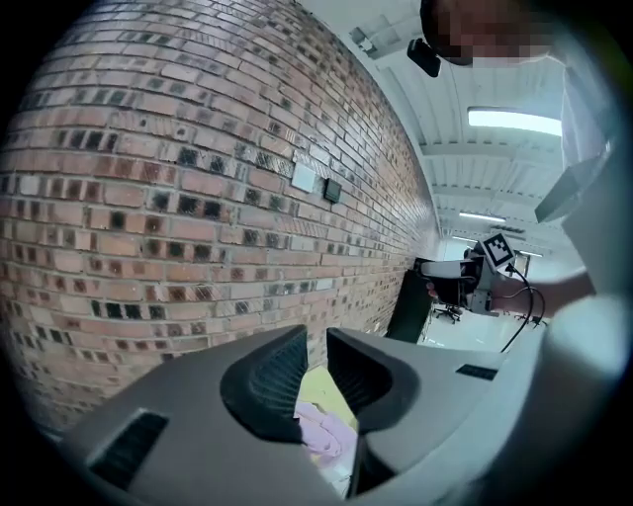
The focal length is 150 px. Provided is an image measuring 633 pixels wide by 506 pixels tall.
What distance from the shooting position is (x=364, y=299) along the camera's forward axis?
44.08 inches

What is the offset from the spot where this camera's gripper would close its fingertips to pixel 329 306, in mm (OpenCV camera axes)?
(63, 268, 708)

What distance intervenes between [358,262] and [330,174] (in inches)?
21.94

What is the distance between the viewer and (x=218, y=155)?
330mm

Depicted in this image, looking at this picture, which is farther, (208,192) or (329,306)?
(329,306)

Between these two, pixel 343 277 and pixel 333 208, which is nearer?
pixel 333 208

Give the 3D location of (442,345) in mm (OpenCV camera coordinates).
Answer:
(2095, 1589, 1803)

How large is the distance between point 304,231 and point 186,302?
0.48 m

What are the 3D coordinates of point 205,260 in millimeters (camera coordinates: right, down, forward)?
(-324, 28, 371)

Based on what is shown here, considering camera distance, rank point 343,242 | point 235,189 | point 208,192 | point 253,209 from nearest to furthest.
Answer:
point 208,192 → point 235,189 → point 253,209 → point 343,242

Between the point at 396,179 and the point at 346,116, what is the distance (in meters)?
0.75

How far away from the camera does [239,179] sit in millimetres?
390

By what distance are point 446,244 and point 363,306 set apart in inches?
222.36

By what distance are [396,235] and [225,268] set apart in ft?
4.62

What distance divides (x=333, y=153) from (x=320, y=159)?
0.10m

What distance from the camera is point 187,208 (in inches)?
12.31

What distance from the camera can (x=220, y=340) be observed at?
1.405ft

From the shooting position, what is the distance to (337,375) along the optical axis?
8.7 centimetres

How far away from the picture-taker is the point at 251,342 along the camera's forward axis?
0.08 metres

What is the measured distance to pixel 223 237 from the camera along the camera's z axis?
39.5 cm

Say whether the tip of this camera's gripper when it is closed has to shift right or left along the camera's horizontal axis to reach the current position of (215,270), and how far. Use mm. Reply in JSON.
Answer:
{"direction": "left", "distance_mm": 316}

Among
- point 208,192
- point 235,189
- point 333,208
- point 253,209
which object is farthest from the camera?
point 333,208

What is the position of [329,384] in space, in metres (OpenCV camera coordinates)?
(0.074, 0.811, 0.716)

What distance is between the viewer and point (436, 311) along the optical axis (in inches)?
119.28

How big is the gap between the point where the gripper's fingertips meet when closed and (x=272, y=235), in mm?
439

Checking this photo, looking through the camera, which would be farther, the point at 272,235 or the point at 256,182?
the point at 272,235

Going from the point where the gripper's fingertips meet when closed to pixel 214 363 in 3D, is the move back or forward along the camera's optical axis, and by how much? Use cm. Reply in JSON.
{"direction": "back", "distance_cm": 5.8}
